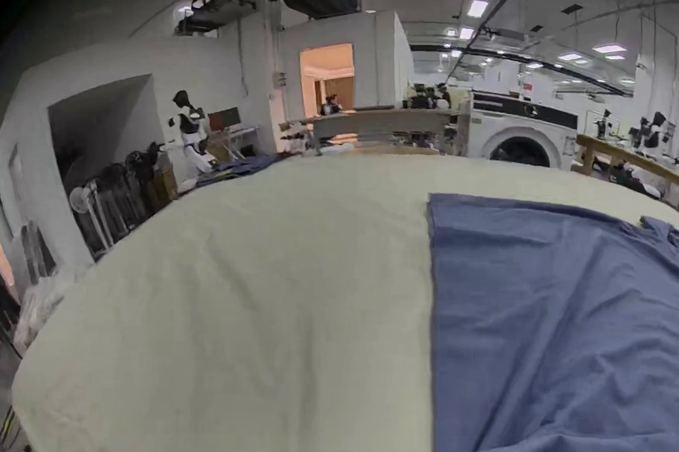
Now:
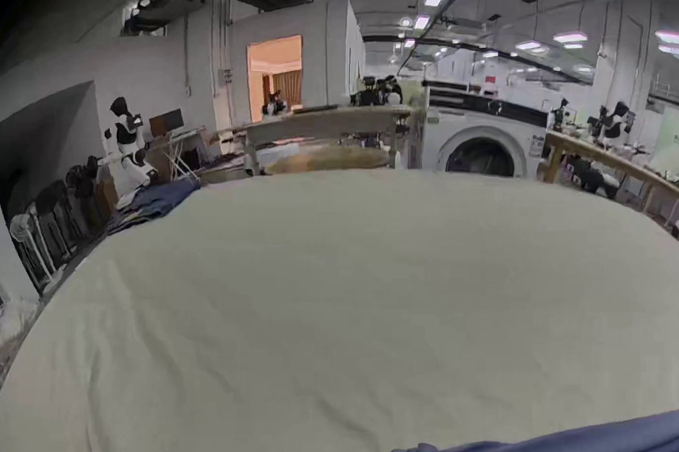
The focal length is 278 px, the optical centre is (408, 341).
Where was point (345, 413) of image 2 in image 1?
[411, 240]
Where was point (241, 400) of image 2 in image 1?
[341, 235]
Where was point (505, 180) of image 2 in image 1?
[536, 168]
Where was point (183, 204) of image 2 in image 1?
[268, 168]
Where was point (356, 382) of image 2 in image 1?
[419, 231]
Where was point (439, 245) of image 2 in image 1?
[477, 191]
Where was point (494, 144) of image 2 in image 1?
[532, 144]
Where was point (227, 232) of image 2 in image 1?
[316, 180]
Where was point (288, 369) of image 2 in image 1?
[374, 226]
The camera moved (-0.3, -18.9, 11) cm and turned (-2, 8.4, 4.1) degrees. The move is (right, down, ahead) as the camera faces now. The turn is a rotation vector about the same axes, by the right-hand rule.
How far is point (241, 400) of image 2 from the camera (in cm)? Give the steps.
Match in image 1: (341, 235)
Lens distortion: too large to triangulate
Estimated depth ≈ 20.3 cm
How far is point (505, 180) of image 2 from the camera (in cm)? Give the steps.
Match in image 1: (536, 168)
Lens distortion: too large to triangulate
Estimated depth ≈ 73.5 cm
